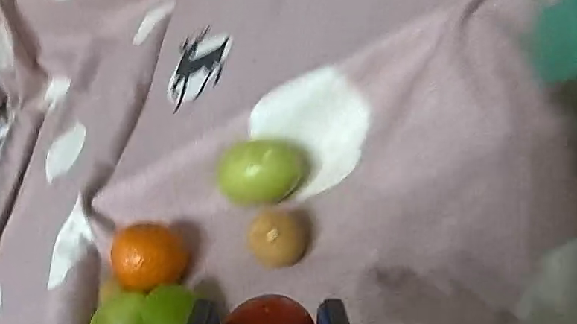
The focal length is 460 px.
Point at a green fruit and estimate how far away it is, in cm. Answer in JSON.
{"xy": [259, 171], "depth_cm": 22.5}
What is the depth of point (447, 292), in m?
0.163
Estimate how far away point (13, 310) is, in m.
0.357
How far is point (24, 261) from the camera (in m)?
0.385
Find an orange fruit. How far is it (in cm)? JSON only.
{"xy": [151, 255], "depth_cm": 23.5}
